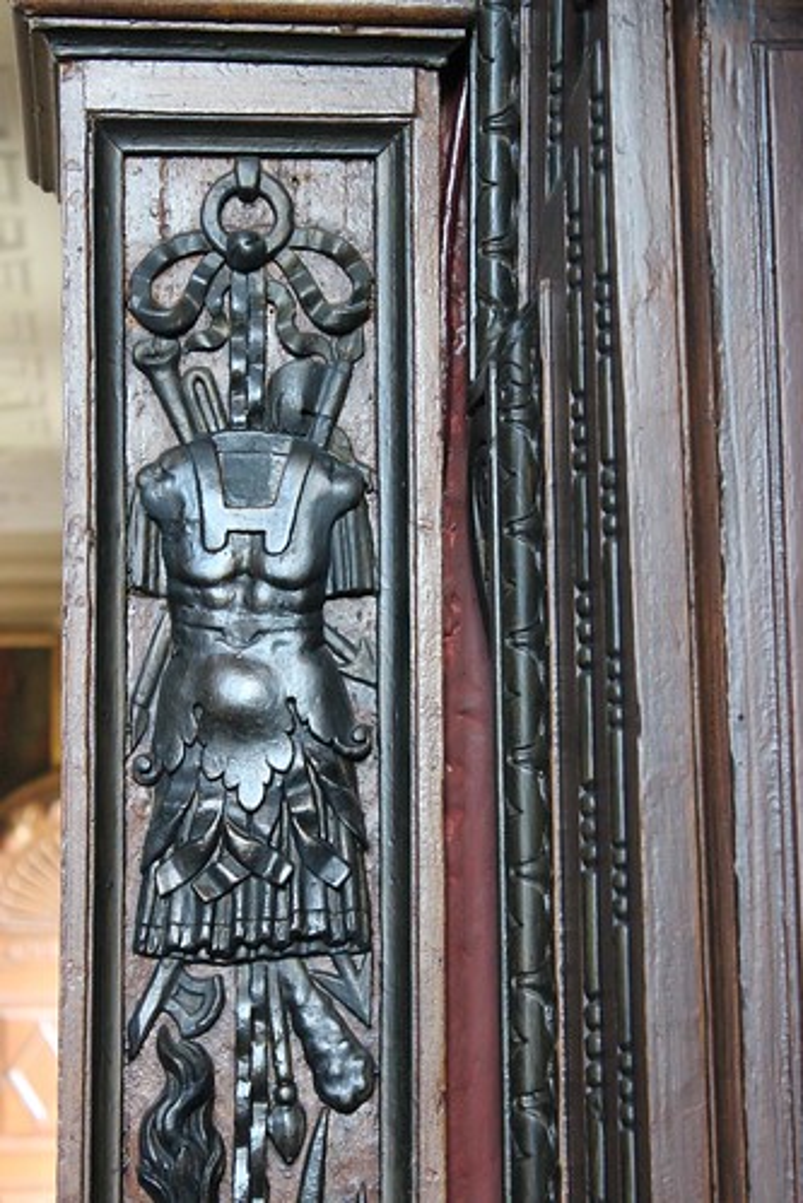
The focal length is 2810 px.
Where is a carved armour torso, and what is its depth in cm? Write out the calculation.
Location: (251, 707)
Endpoints: (247, 432), (256, 953)
Span in the image = sqrt((256 - 247)^2 + (953 - 432)^2) = 521 px
Real span: about 27.5 cm
Depth = focal length * real span / span in the image = 2810 * 27.5 / 521 = 148.3 cm
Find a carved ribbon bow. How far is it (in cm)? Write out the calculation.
Location: (254, 285)
Endpoints: (155, 247), (360, 326)
Span in the image = sqrt((360 - 155)^2 + (326 - 247)^2) = 220 px
Real span: about 12.0 cm
Depth = focal length * real span / span in the image = 2810 * 12.0 / 220 = 153.3 cm
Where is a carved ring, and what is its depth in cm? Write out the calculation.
Location: (247, 239)
Endpoints: (244, 172), (249, 271)
Span in the image = sqrt((249 - 244)^2 + (271 - 172)^2) = 99 px
Real span: about 5.4 cm
Depth = focal length * real span / span in the image = 2810 * 5.4 / 99 = 153.3 cm
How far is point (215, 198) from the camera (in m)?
1.53
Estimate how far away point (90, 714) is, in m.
1.47
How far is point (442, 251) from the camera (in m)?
1.56
